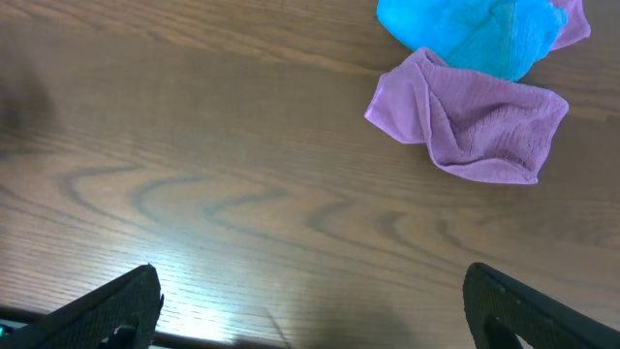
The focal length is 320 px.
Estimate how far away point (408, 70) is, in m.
0.38
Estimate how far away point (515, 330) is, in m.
0.07
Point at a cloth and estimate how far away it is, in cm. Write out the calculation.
Location: (482, 119)
Endpoints: (377, 89), (550, 149)
Apparent size = √((550 - 377)² + (149 - 89)²) = 183 px
Actual size ≈ 24.2 cm
Depth = focal length × actual size / apparent size = 320 × 24.2 / 183 = 42.3 cm
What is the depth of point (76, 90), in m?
0.43
